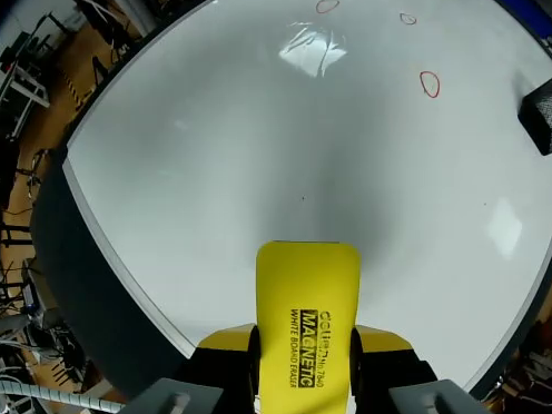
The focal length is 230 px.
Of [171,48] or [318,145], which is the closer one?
[318,145]

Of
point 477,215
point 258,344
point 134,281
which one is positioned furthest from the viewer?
point 134,281

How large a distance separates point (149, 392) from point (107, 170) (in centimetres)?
24.0

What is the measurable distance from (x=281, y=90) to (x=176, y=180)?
0.122 metres

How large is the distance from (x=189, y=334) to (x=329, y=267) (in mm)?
152

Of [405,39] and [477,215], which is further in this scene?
[405,39]

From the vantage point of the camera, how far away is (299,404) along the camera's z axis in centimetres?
8.6

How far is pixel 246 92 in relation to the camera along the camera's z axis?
0.199 m

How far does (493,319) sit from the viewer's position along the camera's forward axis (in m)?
0.139

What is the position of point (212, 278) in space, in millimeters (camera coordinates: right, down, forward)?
(-53, 57, 179)

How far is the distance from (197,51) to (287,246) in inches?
9.76

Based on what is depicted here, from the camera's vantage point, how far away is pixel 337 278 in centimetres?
9.9

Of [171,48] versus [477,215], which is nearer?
[477,215]

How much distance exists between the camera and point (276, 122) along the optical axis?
0.191 metres

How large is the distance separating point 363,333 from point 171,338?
17.5 cm

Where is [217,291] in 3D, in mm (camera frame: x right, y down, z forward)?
(-49, 67, 177)

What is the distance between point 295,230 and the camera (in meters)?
0.176

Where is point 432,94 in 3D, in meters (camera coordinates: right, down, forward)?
(0.151, -0.119, 0.178)

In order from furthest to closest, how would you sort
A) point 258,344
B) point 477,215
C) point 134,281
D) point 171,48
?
point 171,48
point 134,281
point 477,215
point 258,344

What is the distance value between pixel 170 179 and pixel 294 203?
0.113 metres

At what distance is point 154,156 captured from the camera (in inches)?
7.98

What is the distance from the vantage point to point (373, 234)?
16.9 cm

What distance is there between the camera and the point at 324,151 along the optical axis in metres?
0.182
